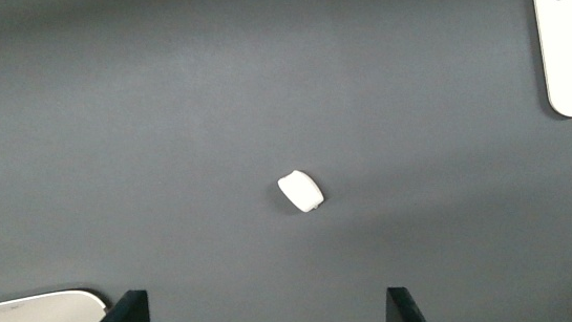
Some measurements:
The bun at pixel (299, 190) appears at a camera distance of 55.0cm.
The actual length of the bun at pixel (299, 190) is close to 5.9cm.
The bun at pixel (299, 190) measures 4.1cm across.
